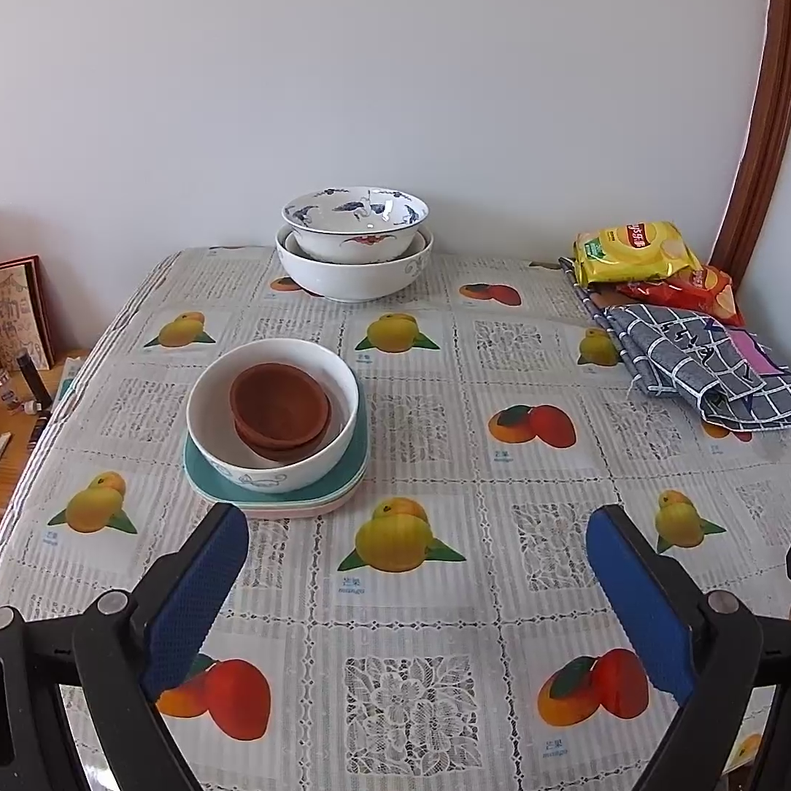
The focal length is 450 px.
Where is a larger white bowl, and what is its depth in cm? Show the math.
Position in the image: (355, 276)
Opposite edges: (281, 264), (424, 268)
Apparent size = √((424 - 281)² + (268 - 264)²) = 143 px
Physical size ≈ 16.5 cm
Depth = focal length · physical size / apparent size = 450 · 16.5 / 143 = 51.9 cm
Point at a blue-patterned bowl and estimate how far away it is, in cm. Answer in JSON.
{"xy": [355, 217], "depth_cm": 59.5}
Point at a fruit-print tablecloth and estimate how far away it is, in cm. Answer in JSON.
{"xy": [425, 432], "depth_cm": 39.1}
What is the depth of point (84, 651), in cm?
5.3
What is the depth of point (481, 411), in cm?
41.6
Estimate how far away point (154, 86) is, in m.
0.462
